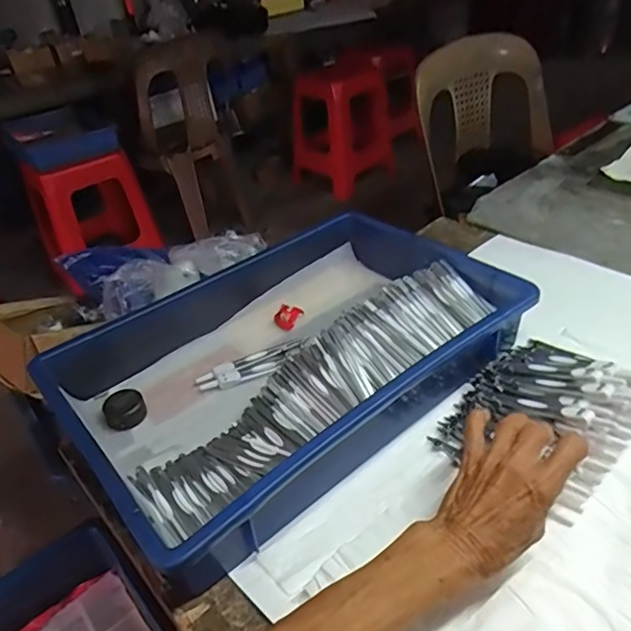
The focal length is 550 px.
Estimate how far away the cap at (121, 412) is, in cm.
52.9
